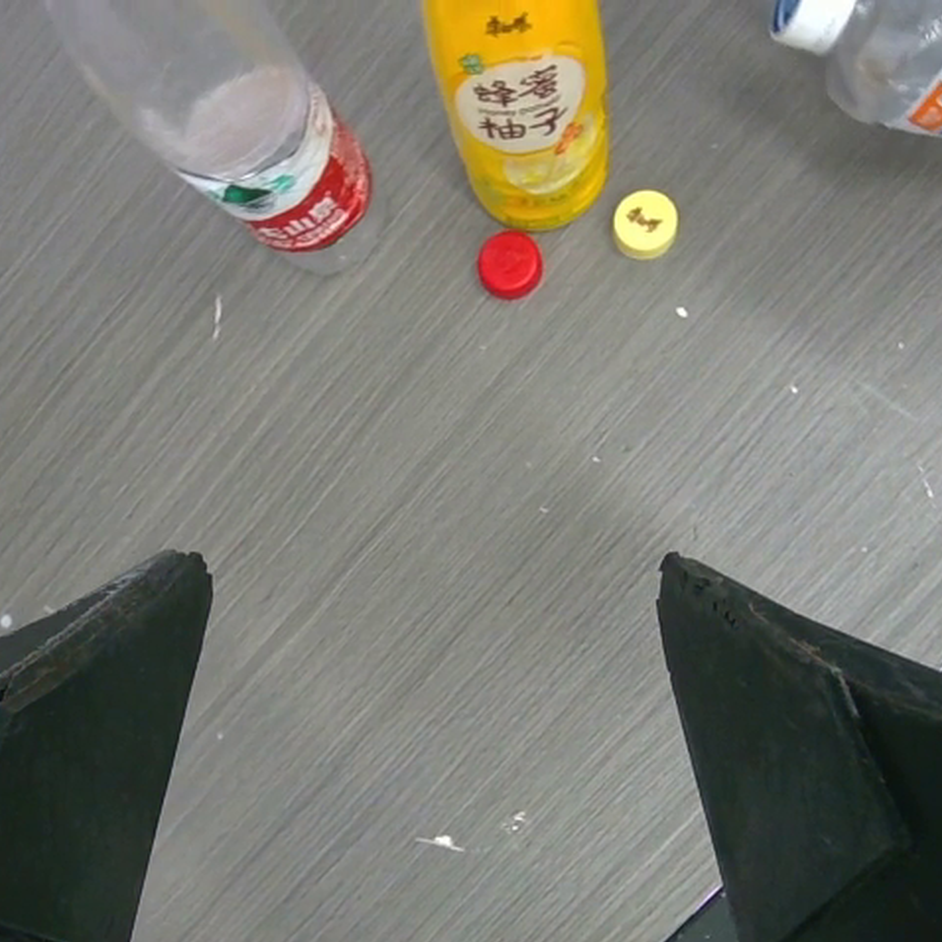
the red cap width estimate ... 0.030 meters.
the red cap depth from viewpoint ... 0.370 meters.
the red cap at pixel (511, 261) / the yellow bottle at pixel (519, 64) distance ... 0.125 meters.
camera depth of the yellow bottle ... 0.249 meters.
